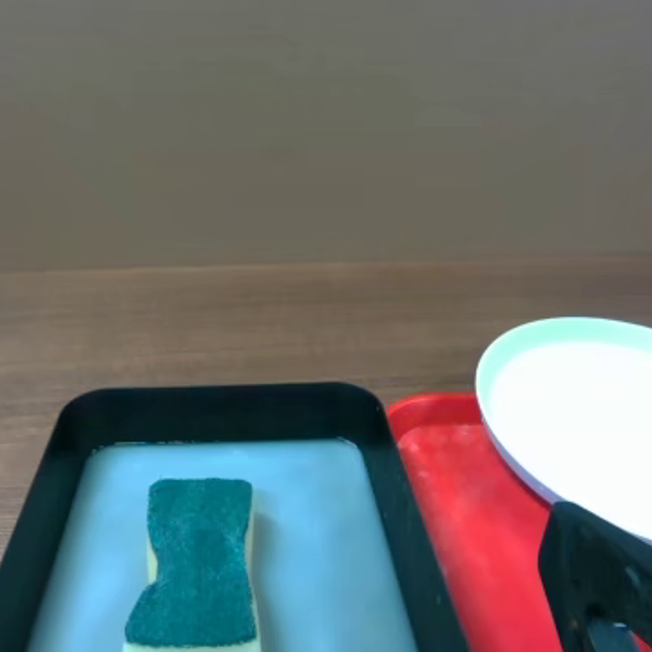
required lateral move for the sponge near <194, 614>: Left.
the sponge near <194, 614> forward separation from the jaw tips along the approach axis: 9cm.
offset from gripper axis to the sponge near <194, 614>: 2cm to the left and 13cm down.
